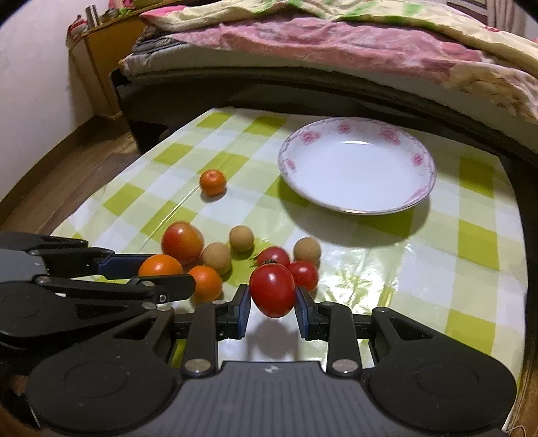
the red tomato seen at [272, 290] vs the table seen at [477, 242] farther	the table
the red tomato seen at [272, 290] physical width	2.4 centimetres
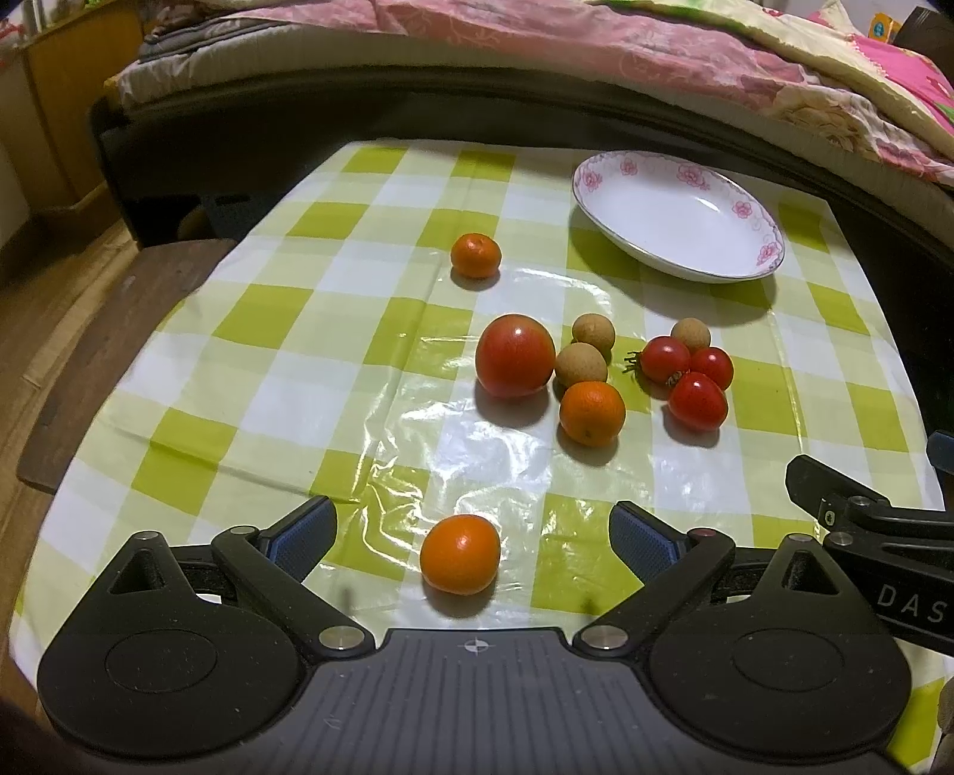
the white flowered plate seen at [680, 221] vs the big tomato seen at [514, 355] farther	the white flowered plate
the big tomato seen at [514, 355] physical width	4.1 centimetres
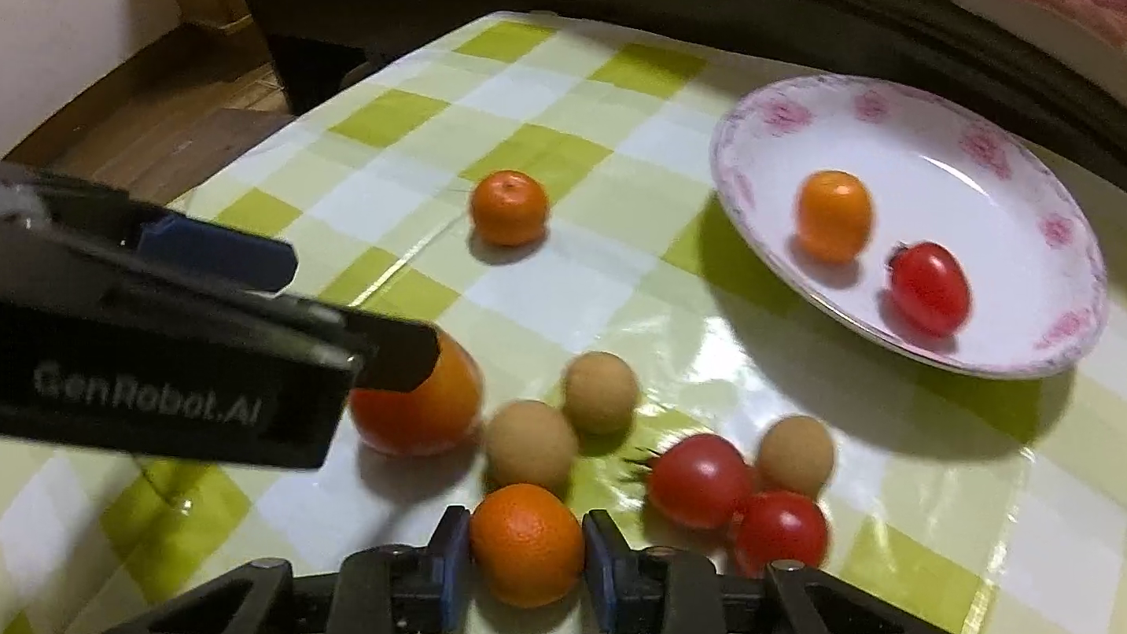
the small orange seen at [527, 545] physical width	2.5 centimetres
